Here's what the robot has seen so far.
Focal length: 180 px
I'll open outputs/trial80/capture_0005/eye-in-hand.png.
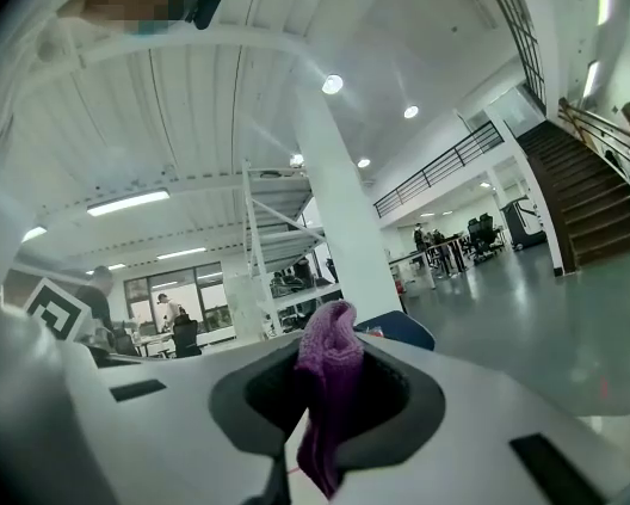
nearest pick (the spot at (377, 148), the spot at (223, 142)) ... the spot at (223, 142)
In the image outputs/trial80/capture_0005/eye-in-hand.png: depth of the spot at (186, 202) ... 2.68 meters
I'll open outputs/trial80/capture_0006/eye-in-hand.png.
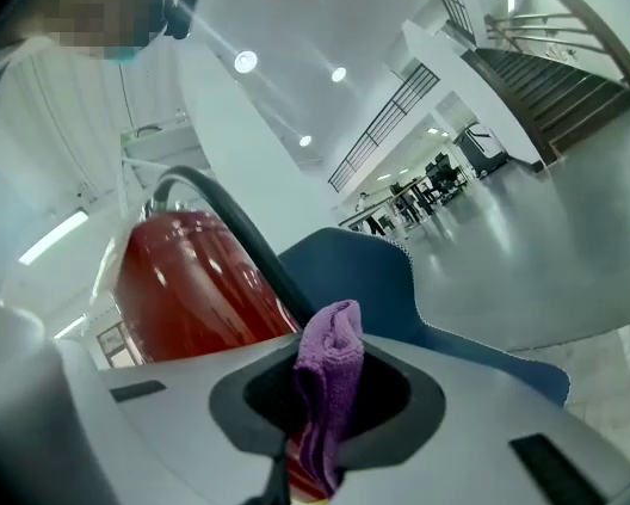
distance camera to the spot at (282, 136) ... 5.62 meters
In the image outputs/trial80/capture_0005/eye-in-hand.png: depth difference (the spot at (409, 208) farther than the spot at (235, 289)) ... 1.50 meters
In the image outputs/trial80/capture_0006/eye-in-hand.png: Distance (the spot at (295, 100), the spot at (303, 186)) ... 5.87 meters
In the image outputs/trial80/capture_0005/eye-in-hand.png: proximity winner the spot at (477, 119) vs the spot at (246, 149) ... the spot at (246, 149)
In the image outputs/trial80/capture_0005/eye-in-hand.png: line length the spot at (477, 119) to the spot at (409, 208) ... 4.02 meters
